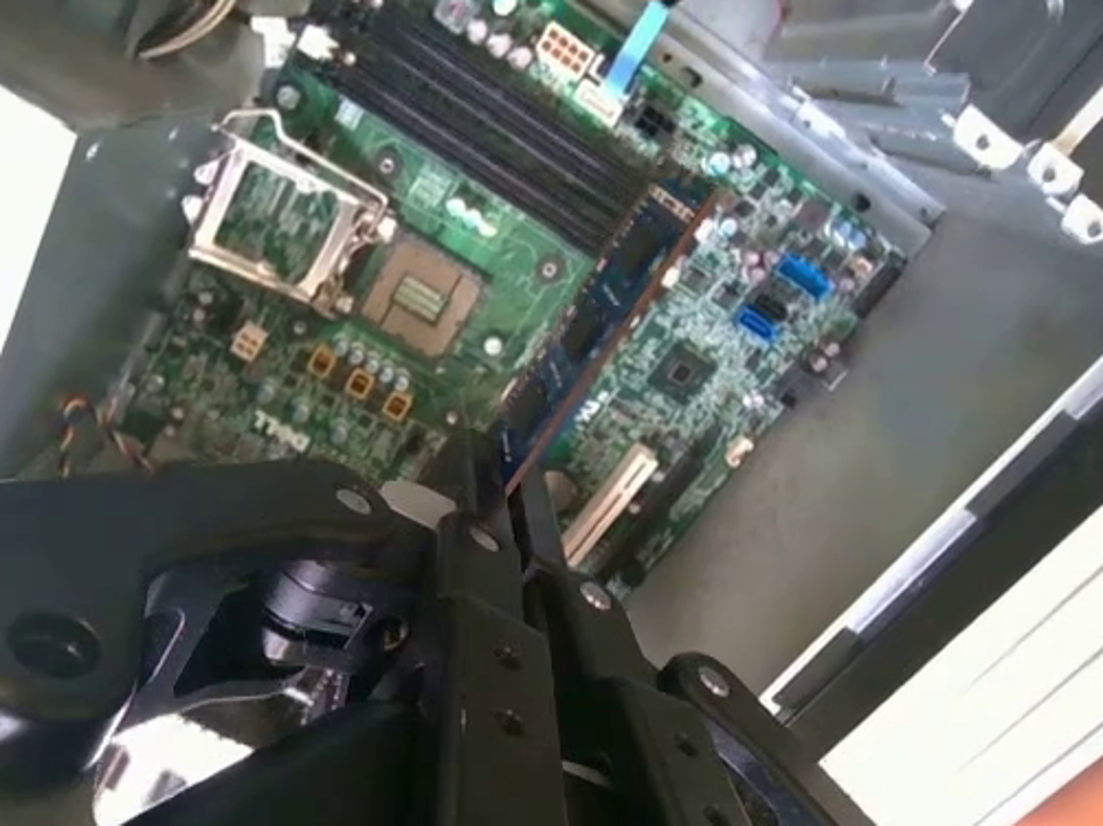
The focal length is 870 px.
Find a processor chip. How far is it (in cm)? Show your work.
Location: (422, 295)
Edges: (380, 271), (462, 323)
Size in pixels = √((462 − 380)² + (323 − 271)²) = 97 px
Physical size ≈ 3.9 cm
Depth = focal length × physical size / size in pixels = 870 × 3.9 / 97 = 35.0 cm
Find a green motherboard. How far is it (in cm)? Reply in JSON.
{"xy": [251, 374], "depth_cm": 36.9}
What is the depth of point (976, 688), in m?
0.481
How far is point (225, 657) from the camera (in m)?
0.105
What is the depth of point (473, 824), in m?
0.068
